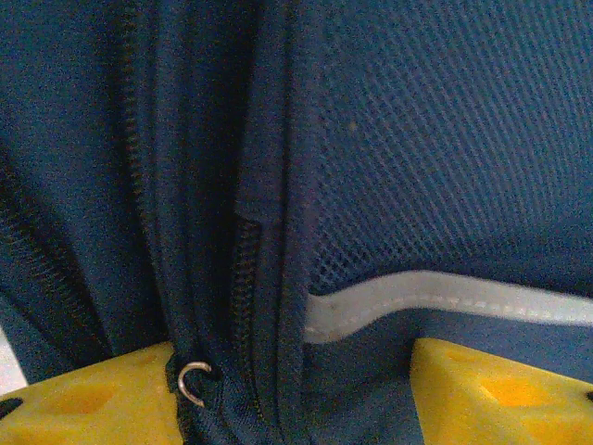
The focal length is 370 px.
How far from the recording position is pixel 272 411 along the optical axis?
0.086 meters

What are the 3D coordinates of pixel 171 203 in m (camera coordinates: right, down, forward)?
(-0.024, -0.003, 0.069)

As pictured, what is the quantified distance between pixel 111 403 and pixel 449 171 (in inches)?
3.04

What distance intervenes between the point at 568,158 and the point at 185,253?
0.285 feet

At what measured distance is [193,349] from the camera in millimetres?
80

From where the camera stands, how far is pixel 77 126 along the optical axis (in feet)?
0.228

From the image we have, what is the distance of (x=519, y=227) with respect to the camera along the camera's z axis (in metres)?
0.086

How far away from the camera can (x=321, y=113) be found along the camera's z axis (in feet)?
0.212

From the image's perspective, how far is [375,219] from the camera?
2.99 inches

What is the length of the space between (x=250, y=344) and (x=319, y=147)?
0.045 meters

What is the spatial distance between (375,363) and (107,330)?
0.063 metres

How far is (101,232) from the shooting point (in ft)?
0.250

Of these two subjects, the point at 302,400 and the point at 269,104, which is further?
the point at 302,400

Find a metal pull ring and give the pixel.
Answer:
(193, 381)

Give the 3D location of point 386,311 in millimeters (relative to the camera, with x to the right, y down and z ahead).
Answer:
(20, 21, 82)

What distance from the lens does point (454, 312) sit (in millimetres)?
86
